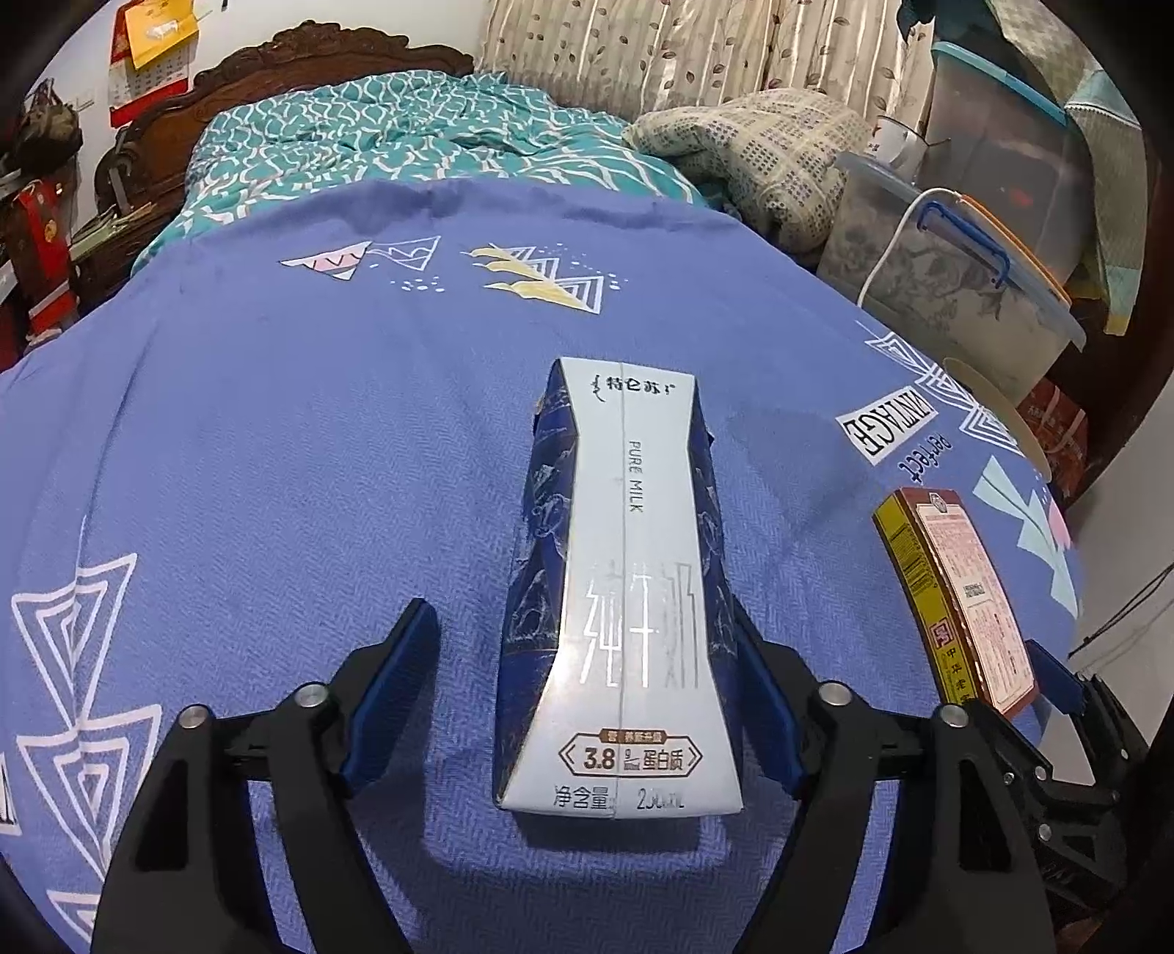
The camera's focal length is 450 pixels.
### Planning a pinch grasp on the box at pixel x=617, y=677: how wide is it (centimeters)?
roughly 4.7 centimeters

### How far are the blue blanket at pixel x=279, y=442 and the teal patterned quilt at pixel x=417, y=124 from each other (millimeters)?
roughly 1386 millimeters

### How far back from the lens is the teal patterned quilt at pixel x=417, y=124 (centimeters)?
roughly 95.1 centimeters

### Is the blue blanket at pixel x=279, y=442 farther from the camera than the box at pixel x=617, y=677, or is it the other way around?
the blue blanket

